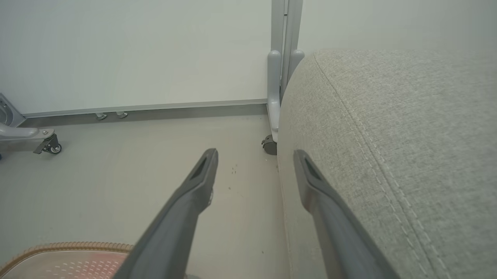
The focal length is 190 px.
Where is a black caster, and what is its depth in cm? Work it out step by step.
Position in the image: (268, 145)
Edges: (269, 135), (269, 154)
Size in pixels = 154 - 135 = 19 px
Physical size ≈ 5.6 cm
Depth = focal length · physical size / size in pixels = 190 · 5.6 / 19 = 56.0 cm
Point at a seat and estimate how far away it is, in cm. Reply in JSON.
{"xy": [388, 135], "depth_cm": 13.9}
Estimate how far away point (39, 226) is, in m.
0.442
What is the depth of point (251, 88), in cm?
62.5
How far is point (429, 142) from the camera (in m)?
0.121
